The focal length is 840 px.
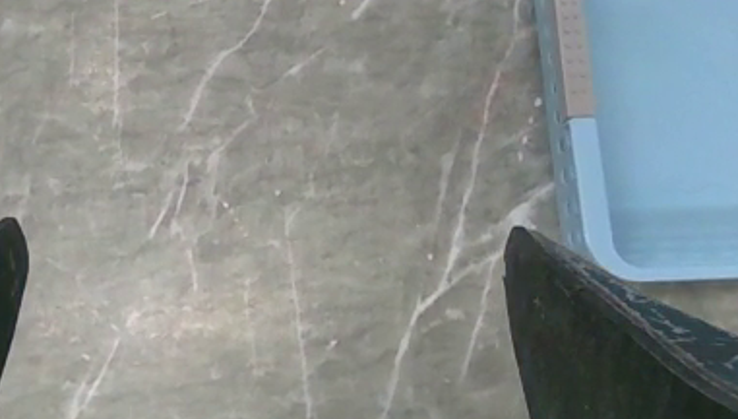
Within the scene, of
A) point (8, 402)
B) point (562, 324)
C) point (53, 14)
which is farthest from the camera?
point (53, 14)

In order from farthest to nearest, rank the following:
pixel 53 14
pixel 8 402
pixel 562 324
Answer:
pixel 53 14 → pixel 8 402 → pixel 562 324

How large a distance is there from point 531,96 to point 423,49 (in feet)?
0.194

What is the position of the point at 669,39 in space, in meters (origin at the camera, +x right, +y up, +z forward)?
(0.152, 0.087, 0.434)

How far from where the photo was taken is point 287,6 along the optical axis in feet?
1.391

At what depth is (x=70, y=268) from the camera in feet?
1.294

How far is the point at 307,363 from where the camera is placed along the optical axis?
0.396m

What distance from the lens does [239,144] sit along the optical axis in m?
0.410

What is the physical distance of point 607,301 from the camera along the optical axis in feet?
0.354

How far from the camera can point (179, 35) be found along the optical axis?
417 mm

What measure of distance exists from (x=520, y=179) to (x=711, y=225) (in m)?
0.094

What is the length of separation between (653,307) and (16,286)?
103 mm

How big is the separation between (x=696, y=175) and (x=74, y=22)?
321 mm

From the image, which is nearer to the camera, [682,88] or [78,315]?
[78,315]

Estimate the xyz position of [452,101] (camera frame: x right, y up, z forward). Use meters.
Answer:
(0.041, 0.054, 0.422)

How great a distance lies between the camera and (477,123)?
1.382 feet

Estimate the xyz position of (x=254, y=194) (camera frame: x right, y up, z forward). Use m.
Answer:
(-0.056, 0.007, 0.407)

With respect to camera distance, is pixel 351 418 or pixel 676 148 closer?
pixel 351 418

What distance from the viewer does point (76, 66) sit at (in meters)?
0.410

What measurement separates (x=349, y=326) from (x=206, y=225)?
0.275 ft

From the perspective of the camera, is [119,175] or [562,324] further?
[119,175]

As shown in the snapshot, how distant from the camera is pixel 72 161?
1.320ft
